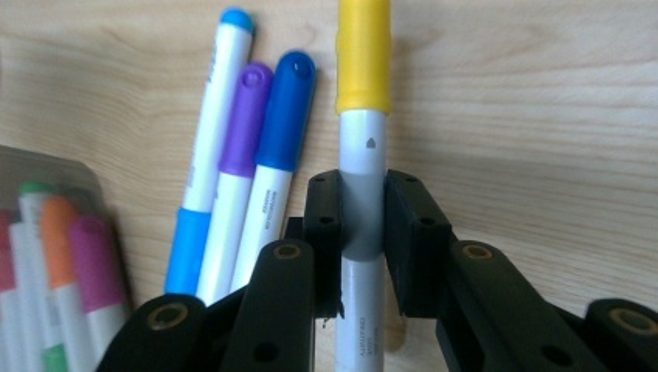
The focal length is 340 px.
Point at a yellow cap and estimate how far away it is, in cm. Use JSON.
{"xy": [367, 53], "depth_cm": 8.9}
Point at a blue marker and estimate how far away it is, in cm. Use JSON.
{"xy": [294, 86], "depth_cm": 12.8}
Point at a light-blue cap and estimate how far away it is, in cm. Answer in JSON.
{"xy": [233, 16], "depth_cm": 14.3}
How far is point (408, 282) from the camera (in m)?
0.08
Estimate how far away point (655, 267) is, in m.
0.10
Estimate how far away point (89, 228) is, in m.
0.17
